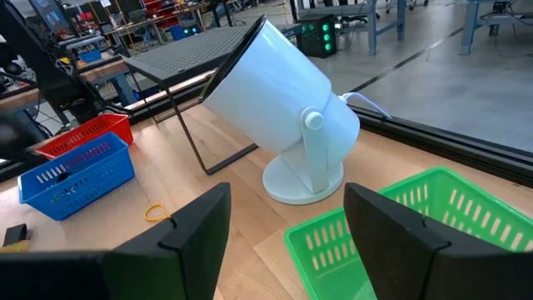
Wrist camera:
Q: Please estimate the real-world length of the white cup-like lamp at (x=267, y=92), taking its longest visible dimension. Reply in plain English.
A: In real life, the white cup-like lamp at (x=267, y=92) is about 19.6 centimetres long.
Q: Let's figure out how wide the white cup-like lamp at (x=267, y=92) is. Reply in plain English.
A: Side to side, the width of the white cup-like lamp at (x=267, y=92) is about 9.7 centimetres.
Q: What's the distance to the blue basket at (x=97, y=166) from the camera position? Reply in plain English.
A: The distance between the lens and the blue basket at (x=97, y=166) is 40.4 centimetres.
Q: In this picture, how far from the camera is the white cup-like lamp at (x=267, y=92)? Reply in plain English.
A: The distance from the camera to the white cup-like lamp at (x=267, y=92) comes out to 23.5 centimetres.
